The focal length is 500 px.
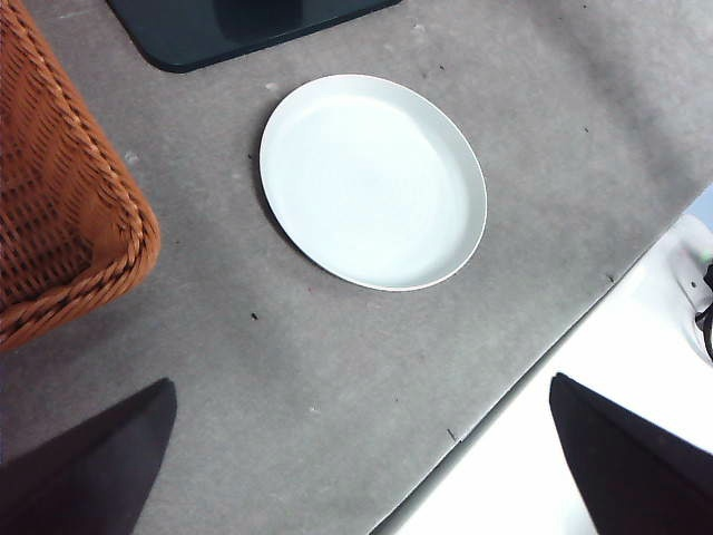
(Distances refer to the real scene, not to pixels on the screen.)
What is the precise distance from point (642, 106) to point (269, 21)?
0.42 m

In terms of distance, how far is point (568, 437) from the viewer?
11.1cm

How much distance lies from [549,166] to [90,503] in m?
0.48

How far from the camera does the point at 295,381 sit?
332 millimetres

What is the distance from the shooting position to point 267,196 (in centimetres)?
35.8

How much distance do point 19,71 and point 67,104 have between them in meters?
0.04

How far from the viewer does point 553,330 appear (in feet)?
1.38

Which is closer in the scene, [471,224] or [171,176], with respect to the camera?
[171,176]

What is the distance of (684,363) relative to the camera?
45.6cm

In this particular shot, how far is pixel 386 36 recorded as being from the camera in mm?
472

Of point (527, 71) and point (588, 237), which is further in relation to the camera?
point (527, 71)

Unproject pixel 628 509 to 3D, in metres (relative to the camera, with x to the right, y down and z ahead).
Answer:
(0.047, 0.043, 0.091)

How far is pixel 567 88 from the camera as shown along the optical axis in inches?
21.16

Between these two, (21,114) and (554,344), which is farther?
(554,344)

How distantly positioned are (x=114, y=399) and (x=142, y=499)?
0.21m

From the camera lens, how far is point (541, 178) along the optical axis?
1.567 feet

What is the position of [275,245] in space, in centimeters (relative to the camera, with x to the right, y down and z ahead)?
(-6.4, -1.6, 36.1)

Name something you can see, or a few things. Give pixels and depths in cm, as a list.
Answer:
- white plate (373,182): 40.6 cm
- tabletop (335,380): 34.2 cm
